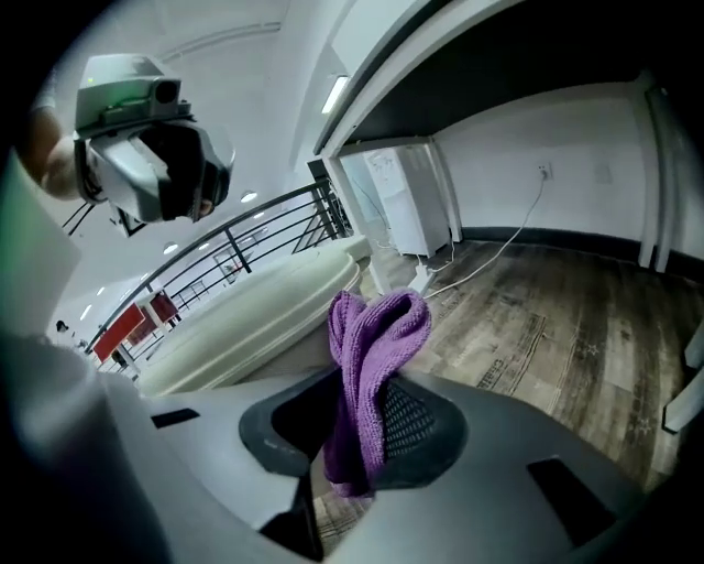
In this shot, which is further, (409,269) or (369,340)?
(409,269)

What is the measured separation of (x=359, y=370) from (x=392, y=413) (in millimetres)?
29

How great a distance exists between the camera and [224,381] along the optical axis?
0.09 metres

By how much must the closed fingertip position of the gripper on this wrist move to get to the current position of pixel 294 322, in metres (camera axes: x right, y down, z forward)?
(-0.038, -0.025, 0.011)

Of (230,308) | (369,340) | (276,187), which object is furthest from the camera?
(276,187)

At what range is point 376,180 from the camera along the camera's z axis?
1036mm

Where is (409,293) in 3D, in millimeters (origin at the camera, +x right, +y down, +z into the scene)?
(32, 5, 94)

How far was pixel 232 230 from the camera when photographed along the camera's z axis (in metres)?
1.92

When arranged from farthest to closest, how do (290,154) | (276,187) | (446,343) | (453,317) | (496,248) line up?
(276,187) > (290,154) > (496,248) > (453,317) > (446,343)

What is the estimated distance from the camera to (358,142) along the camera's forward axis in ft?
2.02

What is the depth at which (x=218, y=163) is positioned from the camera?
0.06m

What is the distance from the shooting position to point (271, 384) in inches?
2.66

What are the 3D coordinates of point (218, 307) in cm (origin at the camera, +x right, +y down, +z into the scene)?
(-12.2, 2.0, 12.3)

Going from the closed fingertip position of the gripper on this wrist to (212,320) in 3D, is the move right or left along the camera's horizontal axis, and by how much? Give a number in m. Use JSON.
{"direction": "left", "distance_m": 0.104}

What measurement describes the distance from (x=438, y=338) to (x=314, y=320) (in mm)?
488

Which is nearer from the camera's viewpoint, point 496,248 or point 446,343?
point 446,343

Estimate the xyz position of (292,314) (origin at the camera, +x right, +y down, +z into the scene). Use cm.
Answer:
(-4.6, 2.2, 11.6)

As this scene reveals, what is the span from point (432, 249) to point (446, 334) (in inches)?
27.86

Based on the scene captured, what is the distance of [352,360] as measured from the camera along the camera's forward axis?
0.09m

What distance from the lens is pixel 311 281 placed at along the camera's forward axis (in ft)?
0.42

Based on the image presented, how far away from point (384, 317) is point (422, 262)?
102.4 cm

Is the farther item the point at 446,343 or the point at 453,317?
the point at 453,317

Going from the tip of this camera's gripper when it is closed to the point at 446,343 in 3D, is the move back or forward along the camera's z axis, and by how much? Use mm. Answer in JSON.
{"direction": "forward", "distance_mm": 350}

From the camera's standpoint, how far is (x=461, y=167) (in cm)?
78.3

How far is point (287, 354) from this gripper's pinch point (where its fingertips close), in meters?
0.05

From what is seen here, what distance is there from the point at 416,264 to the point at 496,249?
0.49 metres

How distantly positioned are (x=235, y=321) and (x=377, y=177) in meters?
1.21
